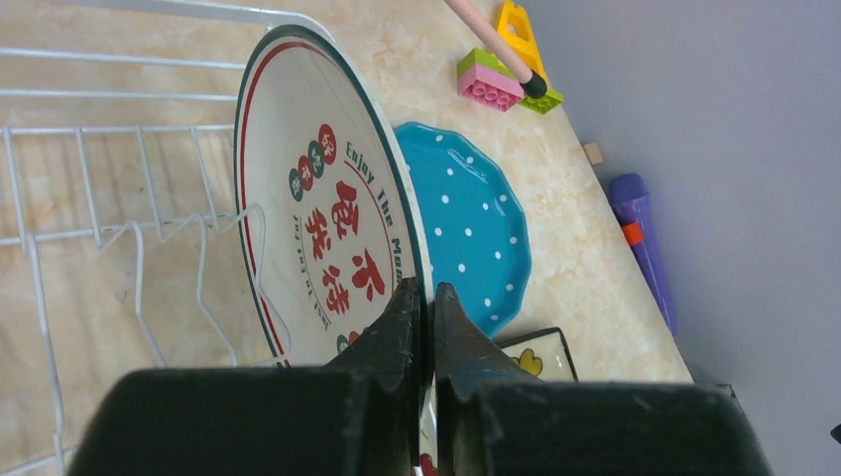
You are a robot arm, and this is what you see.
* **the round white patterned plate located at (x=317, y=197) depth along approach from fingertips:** 6 cm.
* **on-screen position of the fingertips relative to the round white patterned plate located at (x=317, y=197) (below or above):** Below.
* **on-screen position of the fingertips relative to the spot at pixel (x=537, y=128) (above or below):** Below.
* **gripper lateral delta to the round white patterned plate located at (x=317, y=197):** Left 5 cm.
